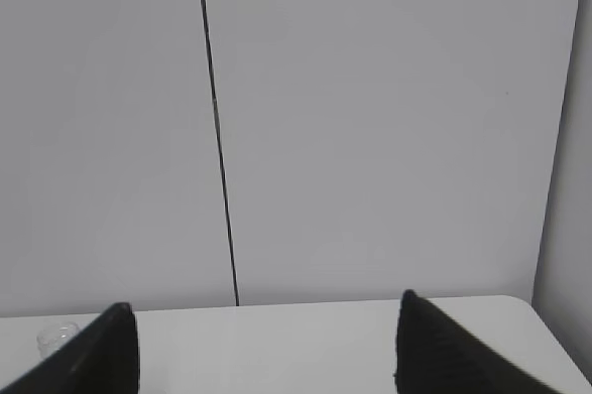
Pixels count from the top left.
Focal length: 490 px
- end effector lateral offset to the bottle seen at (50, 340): 16 cm left
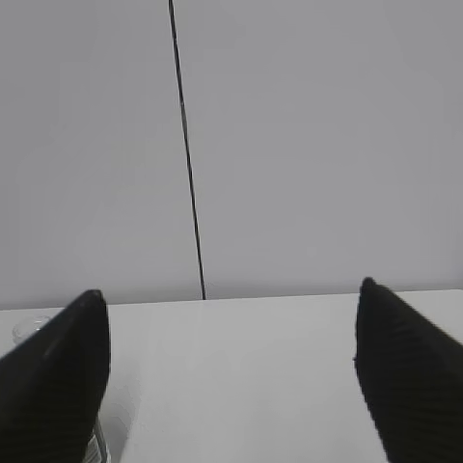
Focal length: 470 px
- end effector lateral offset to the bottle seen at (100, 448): 11 cm left
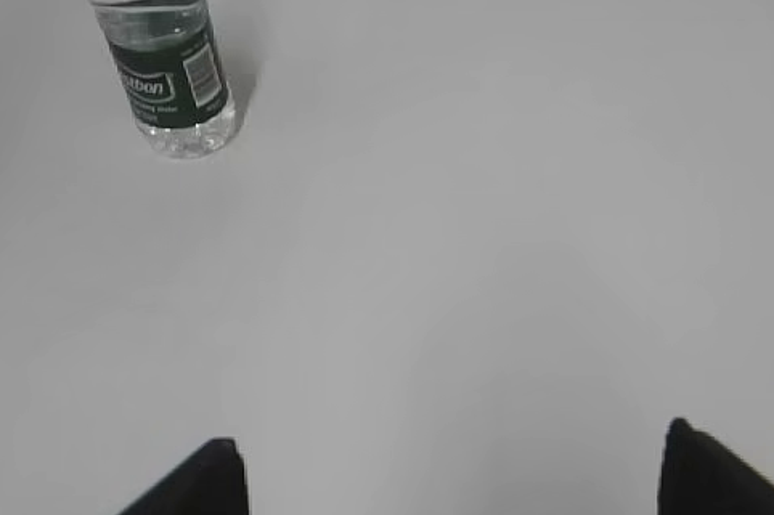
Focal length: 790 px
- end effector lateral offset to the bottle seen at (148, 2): 15 cm left
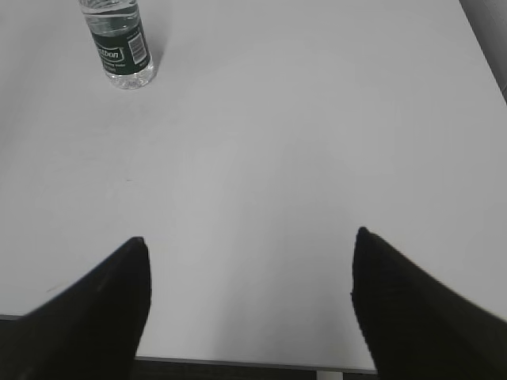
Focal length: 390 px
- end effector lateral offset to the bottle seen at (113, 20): 14 cm left
